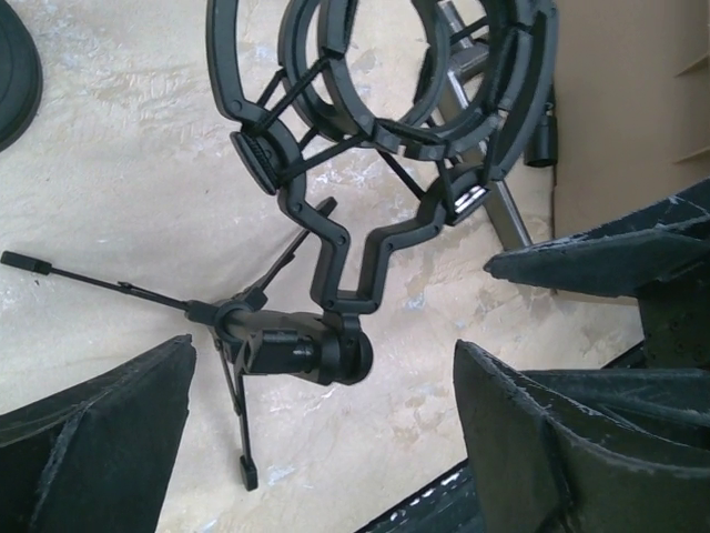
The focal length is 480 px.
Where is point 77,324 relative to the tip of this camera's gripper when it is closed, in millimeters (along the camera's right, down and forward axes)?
(-150, 8, 121)

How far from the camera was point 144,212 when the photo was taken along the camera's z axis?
0.946ft

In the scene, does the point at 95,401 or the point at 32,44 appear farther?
the point at 32,44

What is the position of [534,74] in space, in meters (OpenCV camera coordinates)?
(0.045, -0.049, 0.121)

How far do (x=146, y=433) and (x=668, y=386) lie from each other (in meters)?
0.154

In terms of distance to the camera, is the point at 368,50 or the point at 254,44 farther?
the point at 368,50

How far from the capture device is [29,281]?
259 mm

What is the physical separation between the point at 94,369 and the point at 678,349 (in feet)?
0.963

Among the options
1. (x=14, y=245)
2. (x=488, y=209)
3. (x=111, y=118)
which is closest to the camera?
(x=14, y=245)

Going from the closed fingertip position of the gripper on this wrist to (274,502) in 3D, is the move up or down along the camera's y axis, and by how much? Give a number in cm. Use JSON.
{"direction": "down", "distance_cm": 13.4}

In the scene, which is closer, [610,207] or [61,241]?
[61,241]

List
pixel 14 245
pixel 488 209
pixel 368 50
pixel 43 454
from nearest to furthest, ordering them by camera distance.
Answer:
pixel 43 454
pixel 14 245
pixel 368 50
pixel 488 209

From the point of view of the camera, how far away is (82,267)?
0.272m

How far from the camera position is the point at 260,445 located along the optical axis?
0.316 meters

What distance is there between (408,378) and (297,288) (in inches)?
4.58

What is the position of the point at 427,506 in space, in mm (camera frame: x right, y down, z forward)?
(57, 190, 373)

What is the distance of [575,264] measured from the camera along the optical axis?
0.644ft

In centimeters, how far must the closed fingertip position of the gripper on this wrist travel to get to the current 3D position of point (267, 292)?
18.2

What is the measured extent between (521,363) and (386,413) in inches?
5.70

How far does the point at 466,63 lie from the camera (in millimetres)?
378

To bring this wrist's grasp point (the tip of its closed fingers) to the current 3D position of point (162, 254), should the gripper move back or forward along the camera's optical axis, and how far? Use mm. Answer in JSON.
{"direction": "forward", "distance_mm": 144}

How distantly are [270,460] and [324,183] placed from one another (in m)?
0.195

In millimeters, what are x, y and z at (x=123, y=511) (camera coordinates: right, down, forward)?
(-49, 52, 99)

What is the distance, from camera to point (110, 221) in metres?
0.279

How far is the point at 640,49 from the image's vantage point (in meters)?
0.363

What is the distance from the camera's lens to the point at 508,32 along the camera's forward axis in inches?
4.55

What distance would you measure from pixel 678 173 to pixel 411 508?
0.314 m
